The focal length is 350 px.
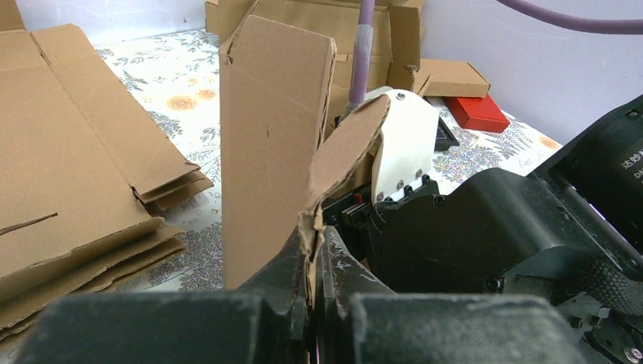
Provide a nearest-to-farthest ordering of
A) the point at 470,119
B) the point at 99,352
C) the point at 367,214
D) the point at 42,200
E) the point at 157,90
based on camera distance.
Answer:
the point at 99,352, the point at 367,214, the point at 42,200, the point at 157,90, the point at 470,119

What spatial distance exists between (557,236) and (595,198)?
0.069m

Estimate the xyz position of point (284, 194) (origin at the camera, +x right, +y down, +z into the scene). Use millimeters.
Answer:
(-16, 5, 152)

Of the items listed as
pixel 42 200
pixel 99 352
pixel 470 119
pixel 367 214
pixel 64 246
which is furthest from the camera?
pixel 470 119

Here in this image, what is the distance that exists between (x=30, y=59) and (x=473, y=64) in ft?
2.379

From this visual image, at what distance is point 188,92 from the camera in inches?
19.59

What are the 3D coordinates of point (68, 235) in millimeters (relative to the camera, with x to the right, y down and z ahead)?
(-206, 43, 283)

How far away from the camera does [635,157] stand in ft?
0.463

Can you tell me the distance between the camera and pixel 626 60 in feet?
1.804

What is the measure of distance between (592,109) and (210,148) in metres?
0.638

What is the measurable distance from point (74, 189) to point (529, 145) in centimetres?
66.2

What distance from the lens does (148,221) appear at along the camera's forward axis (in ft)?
0.808

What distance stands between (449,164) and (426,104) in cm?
30.5

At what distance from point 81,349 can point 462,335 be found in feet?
0.110

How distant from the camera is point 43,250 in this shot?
26.9cm

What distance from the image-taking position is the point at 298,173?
142 millimetres

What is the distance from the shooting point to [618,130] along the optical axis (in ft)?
0.485

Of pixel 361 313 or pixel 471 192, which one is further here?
pixel 471 192

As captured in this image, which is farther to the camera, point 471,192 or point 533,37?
point 533,37

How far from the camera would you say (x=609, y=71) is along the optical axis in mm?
568

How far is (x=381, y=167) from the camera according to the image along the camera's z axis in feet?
0.701

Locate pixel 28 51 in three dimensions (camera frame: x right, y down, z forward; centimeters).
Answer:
(-37.1, -16.5, 44.5)

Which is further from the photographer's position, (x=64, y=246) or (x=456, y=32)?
(x=456, y=32)
